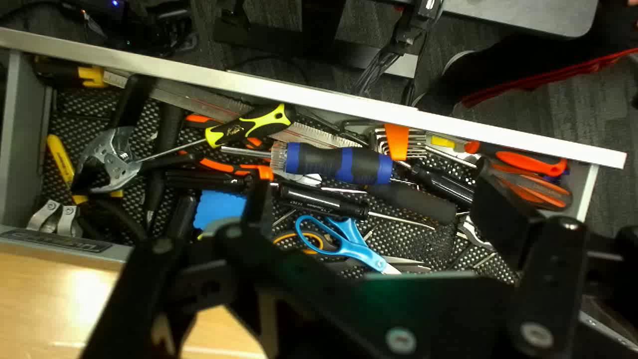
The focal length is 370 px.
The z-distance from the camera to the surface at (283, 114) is 38 cm.
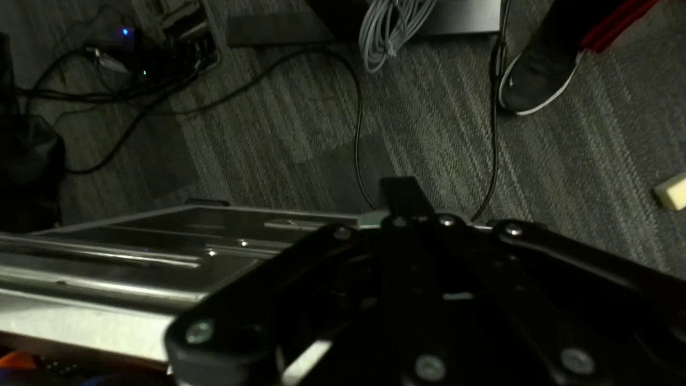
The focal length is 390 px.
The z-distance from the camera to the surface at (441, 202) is 98 cm.
